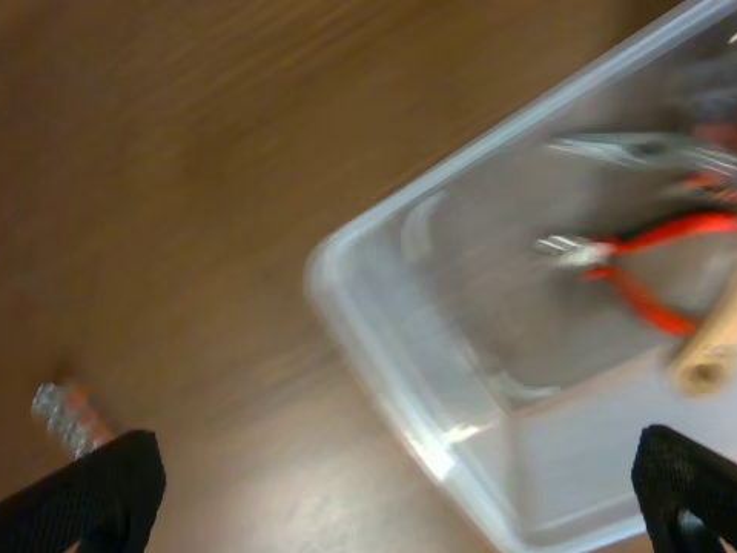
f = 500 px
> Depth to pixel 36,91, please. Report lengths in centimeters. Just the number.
30.0
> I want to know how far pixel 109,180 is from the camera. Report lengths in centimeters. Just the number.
31.0
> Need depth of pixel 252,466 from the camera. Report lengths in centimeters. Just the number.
36.0
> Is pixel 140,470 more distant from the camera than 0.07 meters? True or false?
true
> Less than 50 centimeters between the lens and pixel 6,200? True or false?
true
